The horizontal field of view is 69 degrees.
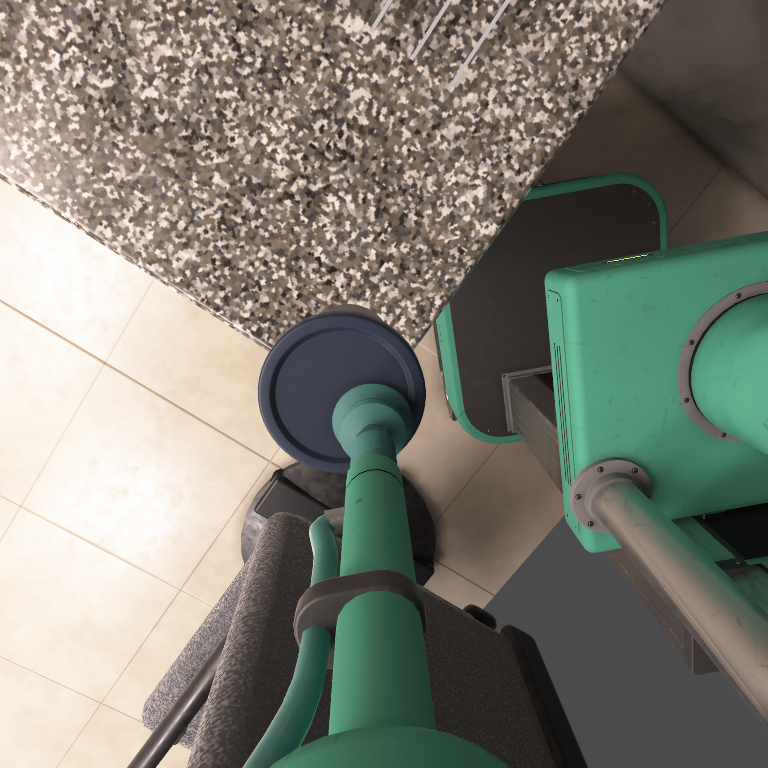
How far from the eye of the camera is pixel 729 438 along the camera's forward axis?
0.60 metres

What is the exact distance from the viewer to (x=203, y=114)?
1.536 feet

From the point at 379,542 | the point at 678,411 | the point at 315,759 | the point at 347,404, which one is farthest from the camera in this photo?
the point at 678,411

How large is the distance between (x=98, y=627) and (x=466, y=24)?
1836 millimetres

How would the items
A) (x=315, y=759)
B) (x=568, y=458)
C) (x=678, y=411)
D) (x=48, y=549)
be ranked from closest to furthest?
(x=315, y=759) < (x=678, y=411) < (x=568, y=458) < (x=48, y=549)

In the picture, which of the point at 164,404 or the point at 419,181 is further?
the point at 164,404

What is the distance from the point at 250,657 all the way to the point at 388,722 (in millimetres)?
611

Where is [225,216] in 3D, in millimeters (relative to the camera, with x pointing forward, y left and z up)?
(492, 141, 149)

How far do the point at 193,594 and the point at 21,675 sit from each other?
2.011 ft

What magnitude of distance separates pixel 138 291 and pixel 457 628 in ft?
3.54

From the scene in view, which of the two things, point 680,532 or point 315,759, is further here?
point 680,532

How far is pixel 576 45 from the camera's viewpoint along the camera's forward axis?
0.47 m

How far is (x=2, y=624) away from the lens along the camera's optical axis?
64.77 inches

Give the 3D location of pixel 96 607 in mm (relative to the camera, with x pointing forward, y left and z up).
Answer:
(1643, 854, -664)

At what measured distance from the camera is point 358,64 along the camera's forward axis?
46.3cm

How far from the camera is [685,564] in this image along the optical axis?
17.69 inches

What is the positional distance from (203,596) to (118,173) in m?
1.46

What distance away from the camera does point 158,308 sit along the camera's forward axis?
1.40 m

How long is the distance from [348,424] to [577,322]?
0.41m

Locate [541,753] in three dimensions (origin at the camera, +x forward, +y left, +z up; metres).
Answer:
(0.788, -0.224, -0.526)

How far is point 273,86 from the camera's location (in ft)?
1.52

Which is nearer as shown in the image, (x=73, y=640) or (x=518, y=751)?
(x=518, y=751)

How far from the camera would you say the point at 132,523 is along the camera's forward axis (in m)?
1.57
